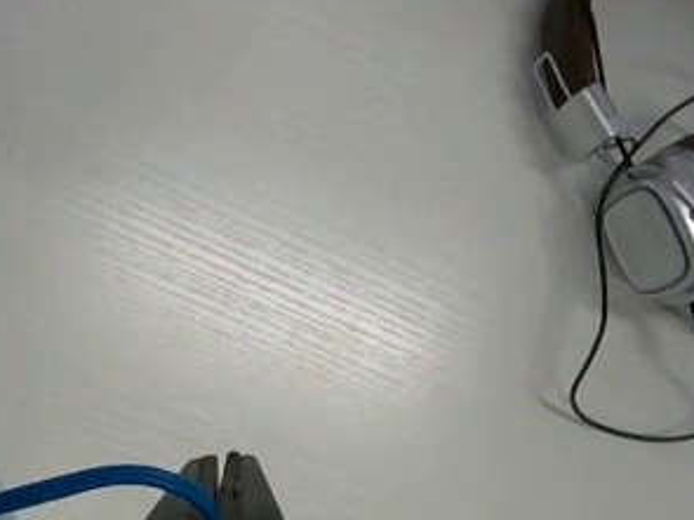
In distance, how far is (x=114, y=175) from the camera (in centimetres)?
39.3

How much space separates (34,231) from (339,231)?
0.441ft

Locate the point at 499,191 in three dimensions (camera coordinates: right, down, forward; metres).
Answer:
(0.072, -0.031, 0.458)

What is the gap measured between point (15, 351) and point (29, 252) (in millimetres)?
41

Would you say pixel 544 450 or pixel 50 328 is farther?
pixel 544 450

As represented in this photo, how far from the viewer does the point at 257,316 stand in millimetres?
406

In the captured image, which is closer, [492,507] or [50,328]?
[50,328]

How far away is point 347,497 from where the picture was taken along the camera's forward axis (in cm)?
40.7

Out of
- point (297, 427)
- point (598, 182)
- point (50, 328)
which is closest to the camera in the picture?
point (50, 328)

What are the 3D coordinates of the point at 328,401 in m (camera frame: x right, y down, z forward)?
(-0.009, 0.063, 0.411)

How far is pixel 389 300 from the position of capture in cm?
42.9

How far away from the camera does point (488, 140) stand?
45.9 cm

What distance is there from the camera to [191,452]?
15.19 inches

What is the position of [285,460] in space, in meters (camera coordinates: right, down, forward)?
(-0.027, 0.087, 0.400)

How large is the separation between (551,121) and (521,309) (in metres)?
0.094

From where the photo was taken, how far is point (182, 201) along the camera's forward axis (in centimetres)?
40.2

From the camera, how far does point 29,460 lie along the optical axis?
1.187 ft

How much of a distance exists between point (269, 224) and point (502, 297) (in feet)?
0.386

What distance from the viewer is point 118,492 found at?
1.223 ft

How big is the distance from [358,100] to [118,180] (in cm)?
11.8

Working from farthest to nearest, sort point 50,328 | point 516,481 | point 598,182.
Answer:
point 598,182
point 516,481
point 50,328

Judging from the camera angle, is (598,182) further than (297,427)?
Yes

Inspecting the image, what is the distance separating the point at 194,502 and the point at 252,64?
330 millimetres
